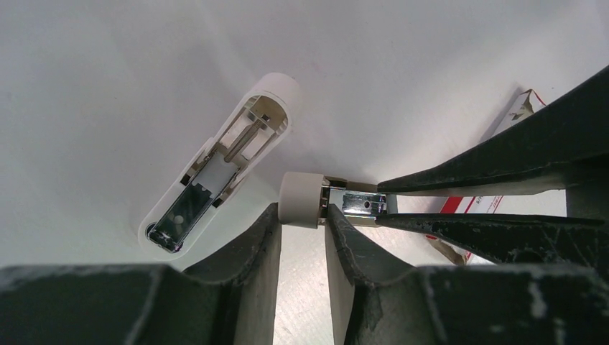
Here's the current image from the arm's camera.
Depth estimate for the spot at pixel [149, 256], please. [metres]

0.161 metres

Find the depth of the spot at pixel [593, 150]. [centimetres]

7.2 centimetres

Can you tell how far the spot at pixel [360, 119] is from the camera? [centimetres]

20.4 centimetres

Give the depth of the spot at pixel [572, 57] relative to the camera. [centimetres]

28.2 centimetres

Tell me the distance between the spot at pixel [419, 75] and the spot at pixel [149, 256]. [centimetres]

20.8 centimetres

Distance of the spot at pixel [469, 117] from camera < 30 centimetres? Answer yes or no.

Yes

